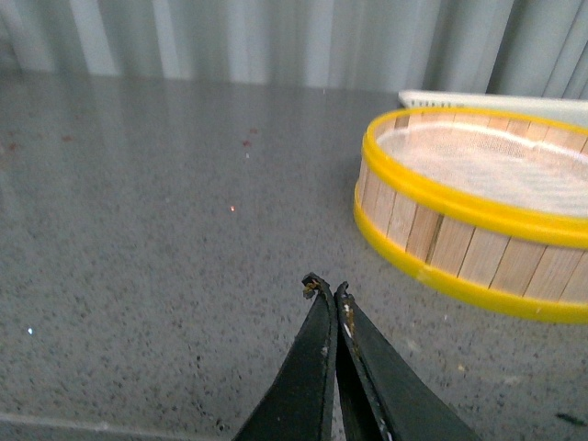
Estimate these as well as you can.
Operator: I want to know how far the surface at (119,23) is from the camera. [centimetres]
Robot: Estimated at 69.0 centimetres.
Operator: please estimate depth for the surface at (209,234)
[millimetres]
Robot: The surface at (209,234) sits about 276 millimetres away.
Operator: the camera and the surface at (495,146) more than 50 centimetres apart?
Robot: No.
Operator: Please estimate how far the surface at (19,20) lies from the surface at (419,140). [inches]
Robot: approx 31.2 inches
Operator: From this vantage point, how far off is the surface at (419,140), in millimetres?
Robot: About 365 millimetres from the camera.
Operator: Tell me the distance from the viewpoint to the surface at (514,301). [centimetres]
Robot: Roughly 21.1 centimetres.
